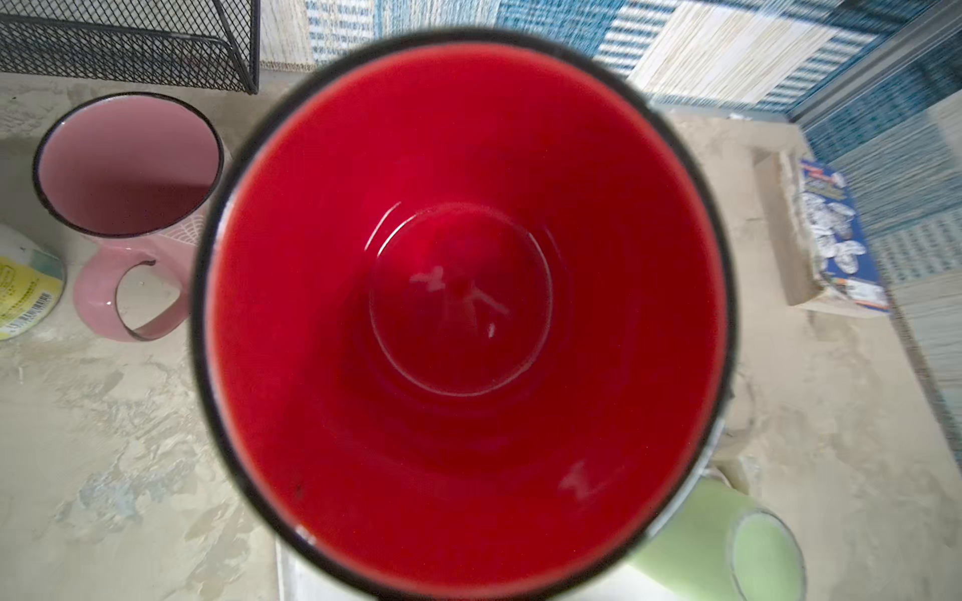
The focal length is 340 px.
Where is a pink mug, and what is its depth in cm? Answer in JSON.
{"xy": [128, 161], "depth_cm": 21.4}
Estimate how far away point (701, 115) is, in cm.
49.9
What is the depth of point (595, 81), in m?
0.059
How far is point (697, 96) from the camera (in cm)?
51.1
